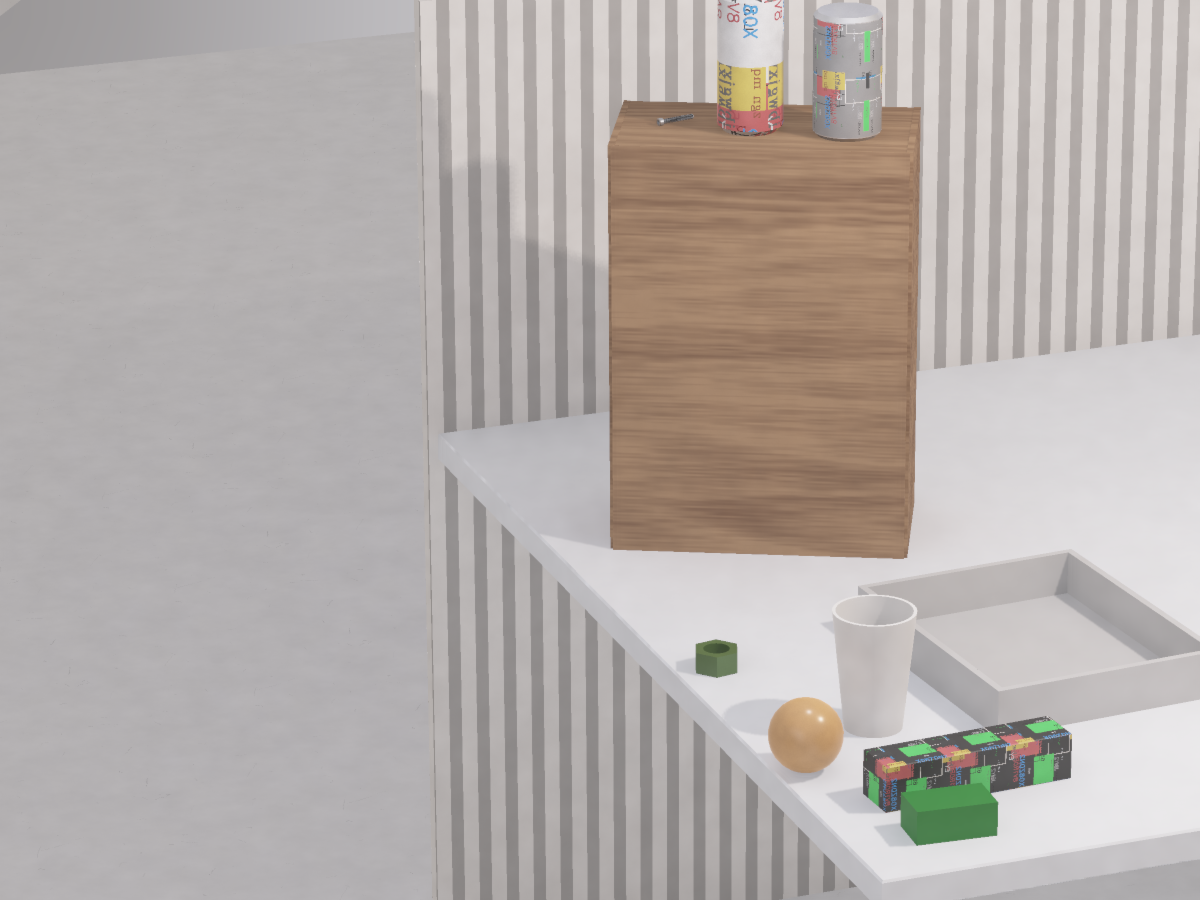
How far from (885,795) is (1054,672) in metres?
0.350

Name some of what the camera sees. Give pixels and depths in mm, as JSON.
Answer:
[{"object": "ball", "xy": [805, 735], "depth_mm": 4297}, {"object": "tray", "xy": [1045, 641], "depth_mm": 4608}]

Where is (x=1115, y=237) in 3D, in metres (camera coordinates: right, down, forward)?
(0.561, -0.231, 5.369)

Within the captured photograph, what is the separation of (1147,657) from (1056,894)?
3.216 feet

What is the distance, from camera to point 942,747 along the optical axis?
14.037ft

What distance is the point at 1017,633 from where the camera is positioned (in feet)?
15.179

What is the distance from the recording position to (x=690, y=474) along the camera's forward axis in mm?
4809

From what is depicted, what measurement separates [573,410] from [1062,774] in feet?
3.425

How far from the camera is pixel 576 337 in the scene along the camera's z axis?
5.181m

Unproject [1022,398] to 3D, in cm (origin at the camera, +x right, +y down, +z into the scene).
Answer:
(44.9, -5.5, 525.2)

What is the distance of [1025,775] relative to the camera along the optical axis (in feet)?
14.106

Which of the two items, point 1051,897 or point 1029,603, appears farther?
point 1051,897

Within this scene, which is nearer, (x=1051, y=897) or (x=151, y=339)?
(x=1051, y=897)

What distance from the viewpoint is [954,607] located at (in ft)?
15.332

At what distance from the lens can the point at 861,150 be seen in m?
4.686

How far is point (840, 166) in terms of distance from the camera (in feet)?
15.373

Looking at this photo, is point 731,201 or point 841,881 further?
point 841,881

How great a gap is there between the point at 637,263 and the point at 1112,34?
2.607 ft
